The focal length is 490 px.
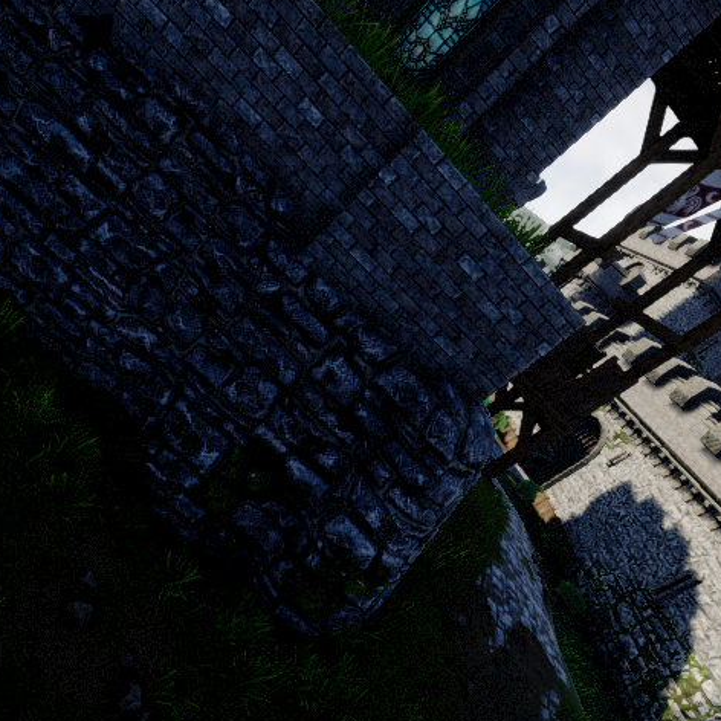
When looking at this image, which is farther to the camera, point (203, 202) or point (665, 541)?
point (665, 541)

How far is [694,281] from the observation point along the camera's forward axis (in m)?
47.0

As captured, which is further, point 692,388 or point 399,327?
point 692,388

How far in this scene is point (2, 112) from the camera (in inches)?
225

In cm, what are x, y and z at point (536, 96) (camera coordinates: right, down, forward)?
(343, -521, 1001)

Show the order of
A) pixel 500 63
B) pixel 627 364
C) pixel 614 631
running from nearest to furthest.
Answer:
pixel 500 63, pixel 614 631, pixel 627 364

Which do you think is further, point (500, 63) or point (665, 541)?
point (665, 541)

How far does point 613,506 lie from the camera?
95.6 feet

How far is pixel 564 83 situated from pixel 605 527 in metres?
25.6

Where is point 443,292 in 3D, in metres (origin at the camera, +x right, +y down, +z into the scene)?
(1.10, -0.93, 6.83)

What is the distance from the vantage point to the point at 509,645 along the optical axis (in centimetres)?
1073

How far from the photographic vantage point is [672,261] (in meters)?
51.2

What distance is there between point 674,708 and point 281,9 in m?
27.0

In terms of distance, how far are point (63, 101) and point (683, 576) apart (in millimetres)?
28982

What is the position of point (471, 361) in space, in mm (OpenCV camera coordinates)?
(1566, 12, 7259)

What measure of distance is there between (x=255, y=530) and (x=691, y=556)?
2481 cm

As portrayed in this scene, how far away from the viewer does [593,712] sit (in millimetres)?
18918

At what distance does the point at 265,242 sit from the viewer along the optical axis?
653cm

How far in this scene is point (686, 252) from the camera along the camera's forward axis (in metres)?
50.1

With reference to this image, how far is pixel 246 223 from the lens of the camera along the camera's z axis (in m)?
6.37

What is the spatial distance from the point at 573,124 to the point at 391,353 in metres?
6.73

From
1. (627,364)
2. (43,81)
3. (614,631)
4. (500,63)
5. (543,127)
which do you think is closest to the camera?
(43,81)

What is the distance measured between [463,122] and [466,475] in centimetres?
679
